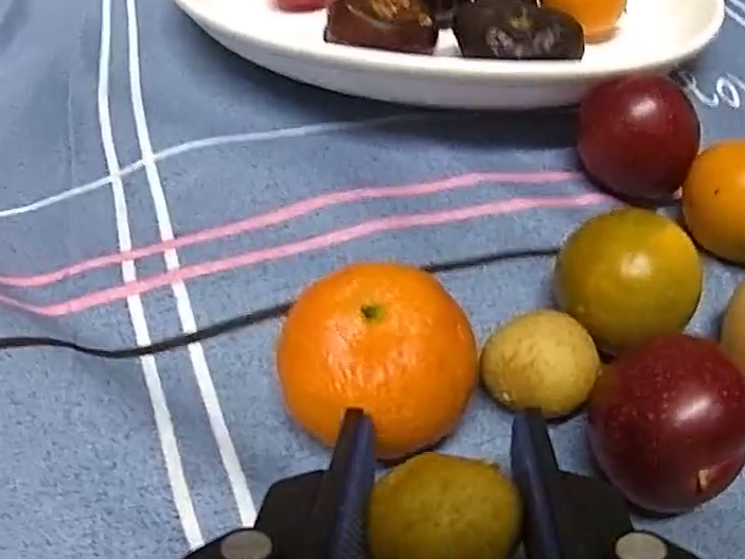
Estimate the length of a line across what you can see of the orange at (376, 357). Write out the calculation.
Physical size ≈ 4.3 cm
Edges: (278, 332), (474, 382)
Apparent size = sqrt((474 - 278)^2 + (382 - 332)^2) = 202 px
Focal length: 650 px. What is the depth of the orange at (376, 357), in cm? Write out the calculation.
Depth = focal length * physical size / apparent size = 650 * 4.3 / 202 = 13.8 cm
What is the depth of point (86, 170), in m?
0.20
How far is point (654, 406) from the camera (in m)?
0.12
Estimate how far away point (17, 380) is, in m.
0.14
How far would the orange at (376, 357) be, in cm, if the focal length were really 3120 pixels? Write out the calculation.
Depth = focal length * physical size / apparent size = 3120 * 4.3 / 202 = 66.4 cm
